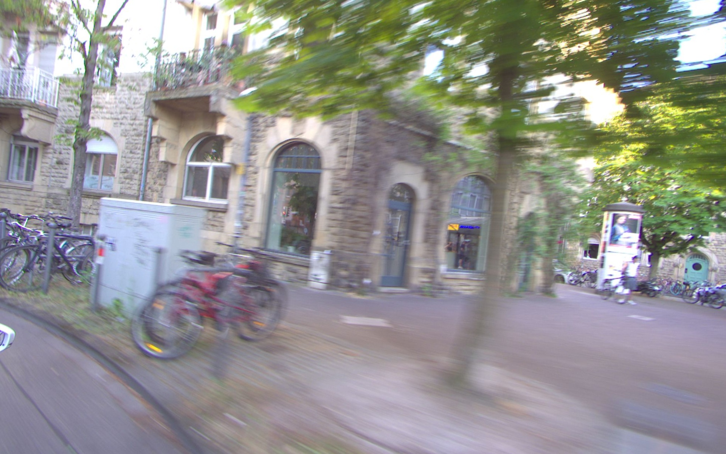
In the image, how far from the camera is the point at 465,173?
10638mm

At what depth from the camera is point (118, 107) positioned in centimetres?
1237

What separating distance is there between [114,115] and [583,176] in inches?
609

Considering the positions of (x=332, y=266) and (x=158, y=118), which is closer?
(x=332, y=266)

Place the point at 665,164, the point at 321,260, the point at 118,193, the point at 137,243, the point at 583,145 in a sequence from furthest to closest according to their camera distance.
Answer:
the point at 118,193 → the point at 321,260 → the point at 137,243 → the point at 665,164 → the point at 583,145

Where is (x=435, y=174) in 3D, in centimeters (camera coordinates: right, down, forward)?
(188, -159, 989)

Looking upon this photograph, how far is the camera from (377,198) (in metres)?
8.93

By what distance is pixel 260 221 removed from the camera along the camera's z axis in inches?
389

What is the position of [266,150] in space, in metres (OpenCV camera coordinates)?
(-2.61, -2.22, 9.86)

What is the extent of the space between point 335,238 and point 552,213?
8.31 m

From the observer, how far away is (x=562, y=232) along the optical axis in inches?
506

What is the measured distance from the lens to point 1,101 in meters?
12.6

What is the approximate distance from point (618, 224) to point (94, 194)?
20870mm

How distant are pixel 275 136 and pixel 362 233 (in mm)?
3455

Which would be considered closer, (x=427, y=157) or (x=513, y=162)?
(x=513, y=162)

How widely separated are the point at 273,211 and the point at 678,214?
65.3 feet

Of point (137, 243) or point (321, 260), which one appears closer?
point (137, 243)

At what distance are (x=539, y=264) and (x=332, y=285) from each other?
6.33m

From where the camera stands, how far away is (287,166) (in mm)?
10634

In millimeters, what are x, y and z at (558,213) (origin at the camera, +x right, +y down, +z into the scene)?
(6686, -794, 12874)

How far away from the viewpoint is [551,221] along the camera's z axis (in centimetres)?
1289

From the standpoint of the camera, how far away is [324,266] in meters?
8.55

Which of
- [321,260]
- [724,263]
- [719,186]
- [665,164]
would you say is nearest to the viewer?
[719,186]
